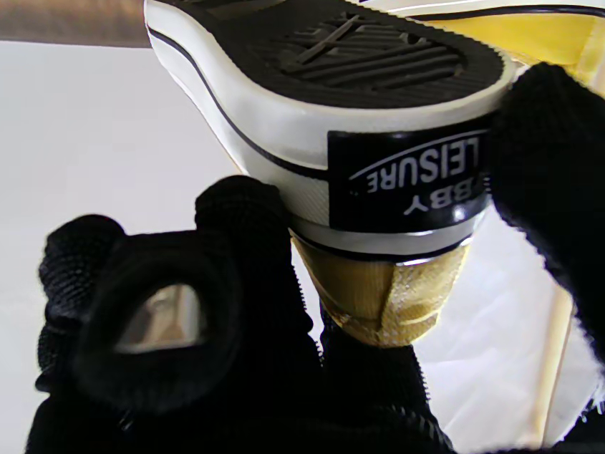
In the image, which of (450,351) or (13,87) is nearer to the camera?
(13,87)

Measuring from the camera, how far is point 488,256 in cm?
66.6

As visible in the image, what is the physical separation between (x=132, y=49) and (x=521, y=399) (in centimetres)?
95.7

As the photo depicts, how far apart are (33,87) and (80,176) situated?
7.1cm

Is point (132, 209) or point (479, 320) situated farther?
point (479, 320)

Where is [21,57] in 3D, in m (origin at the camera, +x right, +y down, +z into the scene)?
(-0.198, -0.120, 0.250)

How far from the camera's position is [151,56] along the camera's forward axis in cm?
29.9

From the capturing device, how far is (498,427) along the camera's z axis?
0.837 meters

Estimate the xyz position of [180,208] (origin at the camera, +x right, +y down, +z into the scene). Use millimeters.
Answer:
(-110, -17, 342)

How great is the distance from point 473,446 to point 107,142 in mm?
842

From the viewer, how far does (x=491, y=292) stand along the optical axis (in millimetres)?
698

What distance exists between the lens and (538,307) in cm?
81.4

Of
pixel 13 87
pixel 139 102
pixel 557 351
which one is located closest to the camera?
pixel 13 87

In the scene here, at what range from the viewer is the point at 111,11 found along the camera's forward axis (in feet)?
0.901

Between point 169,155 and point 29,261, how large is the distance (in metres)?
0.139

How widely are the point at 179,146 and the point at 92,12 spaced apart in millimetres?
118

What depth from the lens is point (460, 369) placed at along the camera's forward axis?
0.699 meters

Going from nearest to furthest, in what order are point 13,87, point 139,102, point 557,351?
point 13,87 → point 139,102 → point 557,351

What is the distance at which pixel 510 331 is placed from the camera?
770 mm

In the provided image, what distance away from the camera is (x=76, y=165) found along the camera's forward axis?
287 millimetres

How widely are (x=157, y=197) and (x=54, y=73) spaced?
122 mm

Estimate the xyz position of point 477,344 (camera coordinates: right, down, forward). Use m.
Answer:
(0.296, 0.199, 0.712)

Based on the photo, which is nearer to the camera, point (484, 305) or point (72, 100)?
point (72, 100)
